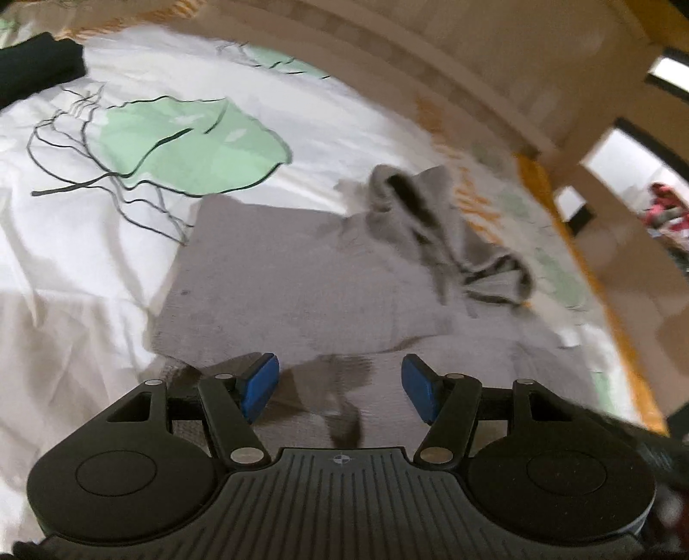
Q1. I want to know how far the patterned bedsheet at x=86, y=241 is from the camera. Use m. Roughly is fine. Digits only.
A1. 0.16

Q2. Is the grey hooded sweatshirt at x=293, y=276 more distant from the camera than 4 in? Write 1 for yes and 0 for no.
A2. 1

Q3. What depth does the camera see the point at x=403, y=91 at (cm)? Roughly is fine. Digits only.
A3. 84

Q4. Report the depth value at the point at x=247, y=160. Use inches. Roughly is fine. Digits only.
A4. 11

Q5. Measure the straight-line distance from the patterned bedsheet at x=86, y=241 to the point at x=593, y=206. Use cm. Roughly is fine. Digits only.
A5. 123

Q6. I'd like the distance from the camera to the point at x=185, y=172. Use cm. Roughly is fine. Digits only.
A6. 24

